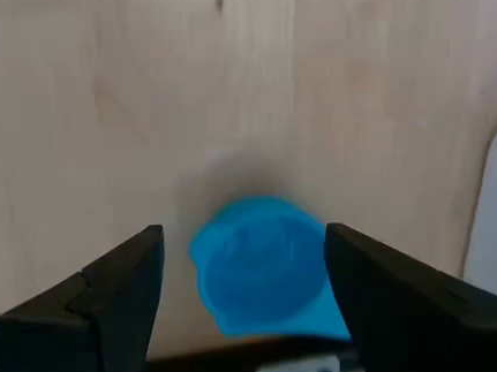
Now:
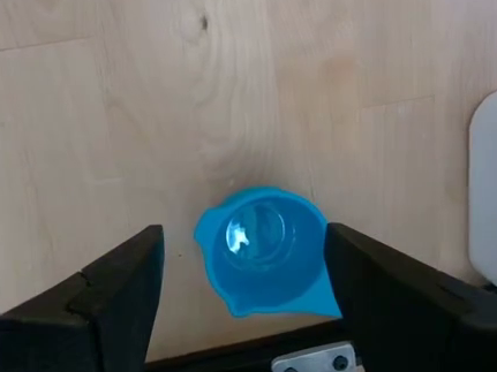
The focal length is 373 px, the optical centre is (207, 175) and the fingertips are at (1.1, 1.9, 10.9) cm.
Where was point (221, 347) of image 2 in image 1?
[203, 351]
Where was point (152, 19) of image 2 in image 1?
out of view
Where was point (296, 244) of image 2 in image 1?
[297, 261]
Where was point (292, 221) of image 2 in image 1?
[293, 237]
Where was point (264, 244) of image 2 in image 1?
[261, 258]
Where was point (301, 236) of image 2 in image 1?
[302, 254]
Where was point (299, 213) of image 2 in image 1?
[304, 234]
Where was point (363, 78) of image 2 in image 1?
[389, 82]
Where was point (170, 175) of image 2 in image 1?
[165, 176]
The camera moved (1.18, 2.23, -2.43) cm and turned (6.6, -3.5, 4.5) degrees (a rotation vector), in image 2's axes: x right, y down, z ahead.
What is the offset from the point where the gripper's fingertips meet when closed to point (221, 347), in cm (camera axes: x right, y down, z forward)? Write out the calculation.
Match in image 1: (203, 351)
Lens distortion: small
Without the rotation = (203, 351) rotated by (-6.6, 3.5, -4.5) degrees = (243, 406)
Shift in y = 406 − 347 = 59 px
Pixels from centre = 406 − 175 = 231 px
Depth = (focal length × move down − pixels from centre × move ahead) ÷ shift = (373 × 2.23 − 231 × (-2.43)) ÷ 59 = (831.79 − (-561.33)) ÷ 59 = 1393.12 ÷ 59 = 23.6 cm
Right of the camera = (x − centre x) × depth ÷ focal length = (221 − 207) × 23.6 ÷ 373 = 0.9 cm
Down from the camera = (y − centre y) × depth ÷ focal length = (347 − 175) × 23.6 ÷ 373 = 10.9 cm
Offset = (right, down, depth) − fingertips = (0.9, 10.9, 23.6) − (1.1, 1.9, 10.9) = (-0.2, 9.0, 12.7) cm
Would closing now pinch that exact spot? no
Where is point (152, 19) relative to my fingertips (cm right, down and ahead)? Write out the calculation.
Match in image 1: out of view, so can't triangulate
Estimated depth ≈ 19.0 cm
Right of the camera = (x − centre x) × depth ÷ focal length = (152 − 207) × 19.0 ÷ 373 = -2.8 cm
Down from the camera = (y − centre y) × depth ÷ focal length = (19 − 175) × 19.0 ÷ 373 = -7.9 cm
Offset = (right, down, depth) − fingertips = (-2.8, -7.9, 19.0) − (1.1, 1.9, 10.9) = (-3.9, -9.8, 8.1) cm
Would closing now pinch that exact spot? no
